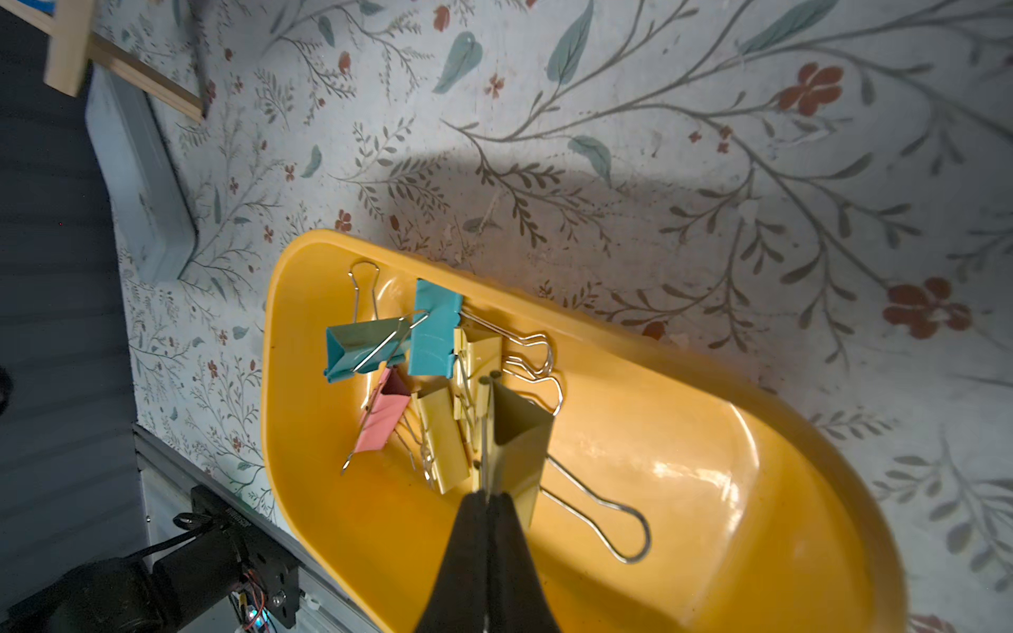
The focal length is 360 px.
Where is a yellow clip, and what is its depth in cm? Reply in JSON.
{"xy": [430, 405], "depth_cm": 20.0}
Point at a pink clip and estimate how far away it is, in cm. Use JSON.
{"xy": [378, 420], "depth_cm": 22.2}
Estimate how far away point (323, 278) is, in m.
0.20
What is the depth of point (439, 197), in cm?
20.2
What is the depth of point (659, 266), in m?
0.15
